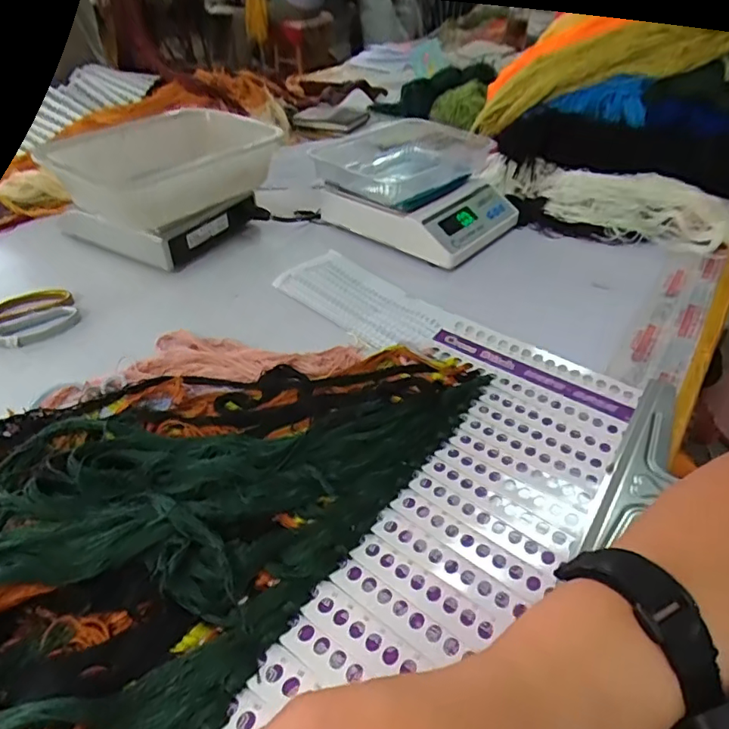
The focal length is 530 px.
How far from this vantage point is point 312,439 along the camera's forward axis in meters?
0.45

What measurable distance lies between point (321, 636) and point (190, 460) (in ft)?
0.56

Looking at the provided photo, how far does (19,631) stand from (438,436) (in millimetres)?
335

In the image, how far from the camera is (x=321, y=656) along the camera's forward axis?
0.34 meters

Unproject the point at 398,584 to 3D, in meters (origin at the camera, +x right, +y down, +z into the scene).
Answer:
(0.024, 0.156, 0.376)

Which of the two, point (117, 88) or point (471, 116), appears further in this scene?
point (471, 116)

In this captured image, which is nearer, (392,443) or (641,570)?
(641,570)

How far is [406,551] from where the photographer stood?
1.298 ft

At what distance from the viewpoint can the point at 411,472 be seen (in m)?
0.45

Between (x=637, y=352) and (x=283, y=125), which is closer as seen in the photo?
(x=637, y=352)

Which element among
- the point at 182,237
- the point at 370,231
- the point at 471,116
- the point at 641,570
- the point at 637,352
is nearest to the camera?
the point at 641,570

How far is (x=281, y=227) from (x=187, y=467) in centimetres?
47.4

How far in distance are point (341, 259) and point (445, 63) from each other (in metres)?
0.79

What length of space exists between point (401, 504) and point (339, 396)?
12.1 cm

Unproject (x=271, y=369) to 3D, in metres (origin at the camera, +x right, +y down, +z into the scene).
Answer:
(-0.094, 0.005, 0.529)

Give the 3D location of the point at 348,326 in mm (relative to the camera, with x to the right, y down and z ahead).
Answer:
(-19, -45, 624)

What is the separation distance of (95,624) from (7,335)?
0.38 metres

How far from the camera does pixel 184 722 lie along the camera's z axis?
0.30 metres

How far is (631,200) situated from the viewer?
0.82 m

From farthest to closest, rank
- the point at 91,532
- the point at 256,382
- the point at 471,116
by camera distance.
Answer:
1. the point at 471,116
2. the point at 256,382
3. the point at 91,532

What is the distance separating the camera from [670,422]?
0.50 m

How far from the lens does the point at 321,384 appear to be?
50.7 centimetres

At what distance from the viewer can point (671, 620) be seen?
0.20m
